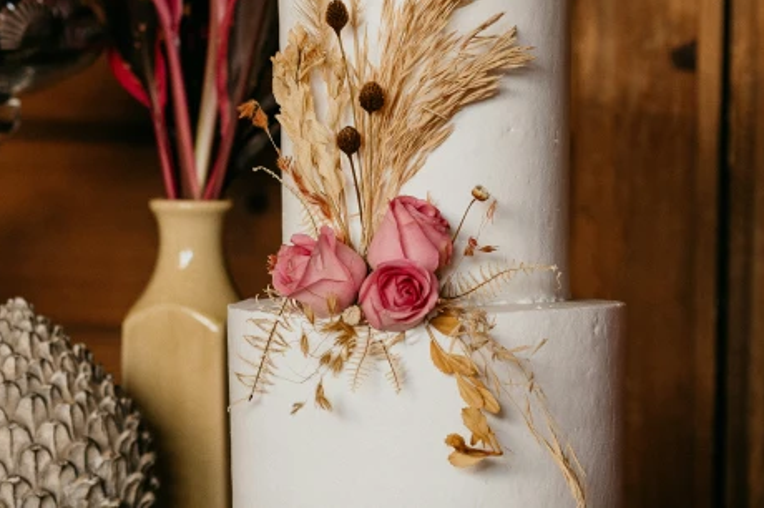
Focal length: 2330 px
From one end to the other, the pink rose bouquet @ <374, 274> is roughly 83 millimeters.
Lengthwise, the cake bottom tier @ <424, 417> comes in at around 179 millimeters.
